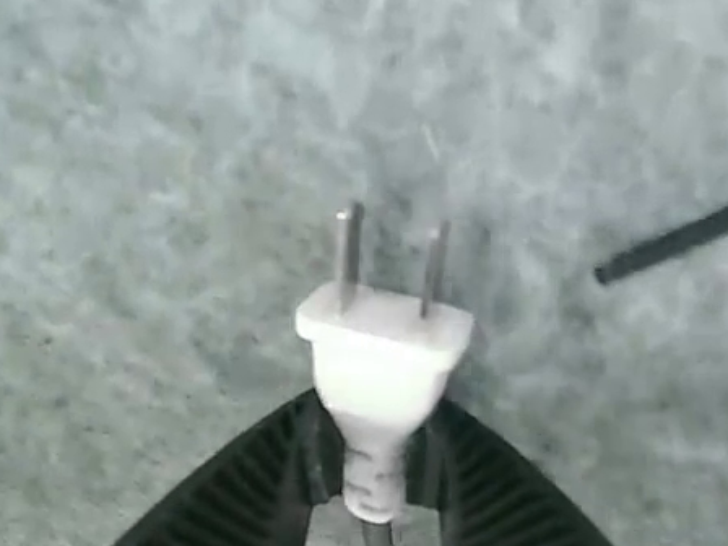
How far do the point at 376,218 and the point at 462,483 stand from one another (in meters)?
0.040

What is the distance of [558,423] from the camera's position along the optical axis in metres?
0.116

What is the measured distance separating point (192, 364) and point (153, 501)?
1.40 inches

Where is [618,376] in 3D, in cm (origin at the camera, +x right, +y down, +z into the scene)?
(3.9, 1.6, 11.0)

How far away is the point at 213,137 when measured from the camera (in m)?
0.110

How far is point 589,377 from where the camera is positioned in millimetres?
111

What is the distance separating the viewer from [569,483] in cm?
12.1

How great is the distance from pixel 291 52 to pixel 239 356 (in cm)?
5.2

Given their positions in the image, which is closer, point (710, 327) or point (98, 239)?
point (710, 327)

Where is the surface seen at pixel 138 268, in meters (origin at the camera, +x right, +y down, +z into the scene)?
(-0.037, -0.001, 0.123)

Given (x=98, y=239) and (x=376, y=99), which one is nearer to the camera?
(x=376, y=99)

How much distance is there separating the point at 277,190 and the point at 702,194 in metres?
0.060

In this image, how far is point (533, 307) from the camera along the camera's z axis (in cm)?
10.9

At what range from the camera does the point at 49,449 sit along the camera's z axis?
14.7 cm

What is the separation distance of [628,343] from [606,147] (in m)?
0.030

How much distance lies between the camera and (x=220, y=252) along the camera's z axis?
11.8cm

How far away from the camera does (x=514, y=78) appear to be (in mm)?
95

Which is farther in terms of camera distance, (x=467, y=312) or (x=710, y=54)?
(x=467, y=312)

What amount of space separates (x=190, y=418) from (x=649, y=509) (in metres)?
0.082

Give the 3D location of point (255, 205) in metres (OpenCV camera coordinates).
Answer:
(-0.016, -0.010, 0.113)

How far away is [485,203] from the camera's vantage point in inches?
4.07
